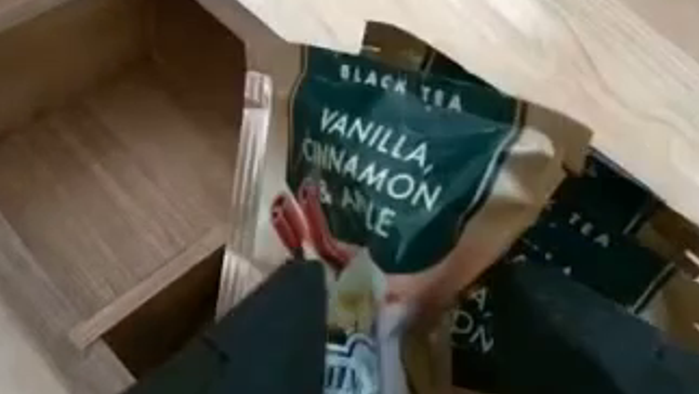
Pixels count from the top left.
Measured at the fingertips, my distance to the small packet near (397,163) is 1.8cm.
